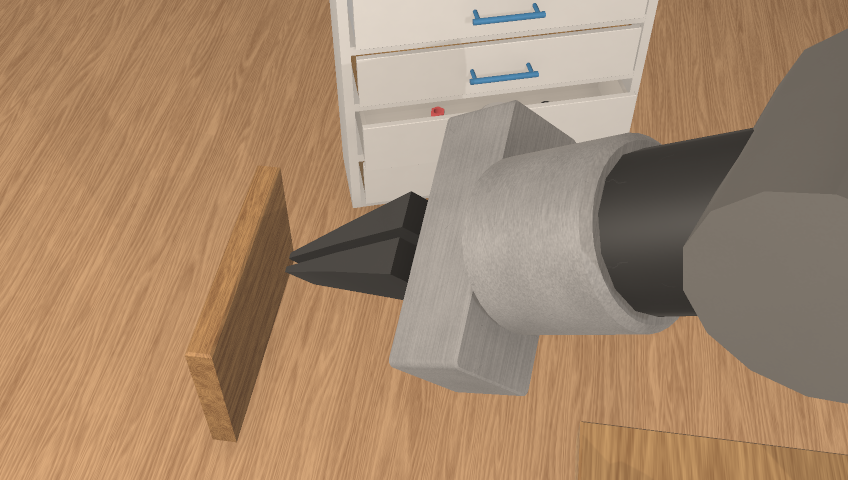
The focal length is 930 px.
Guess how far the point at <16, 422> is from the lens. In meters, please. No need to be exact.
1.5 meters.
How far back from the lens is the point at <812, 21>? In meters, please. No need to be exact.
2.3 meters.
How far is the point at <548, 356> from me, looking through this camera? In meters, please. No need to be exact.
1.6 meters.
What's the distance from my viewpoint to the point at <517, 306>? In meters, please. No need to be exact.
0.3 meters.
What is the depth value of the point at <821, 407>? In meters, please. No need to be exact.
1.6 meters.
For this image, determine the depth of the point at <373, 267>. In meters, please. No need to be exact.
0.4 meters.
